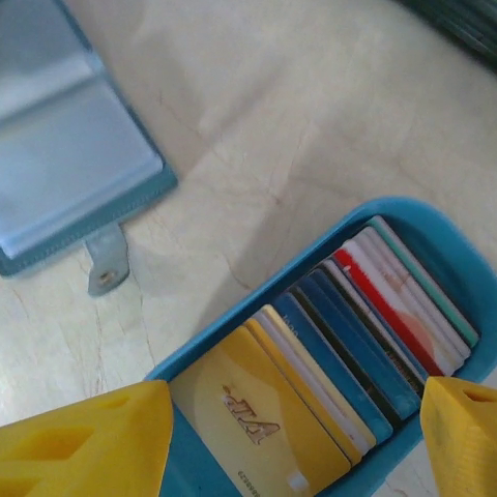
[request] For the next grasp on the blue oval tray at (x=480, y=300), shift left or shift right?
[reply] right
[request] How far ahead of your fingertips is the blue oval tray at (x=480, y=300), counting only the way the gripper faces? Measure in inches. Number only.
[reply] 4.4
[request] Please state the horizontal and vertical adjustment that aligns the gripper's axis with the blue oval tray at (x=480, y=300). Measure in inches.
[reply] right: 3.9, down: 1.8
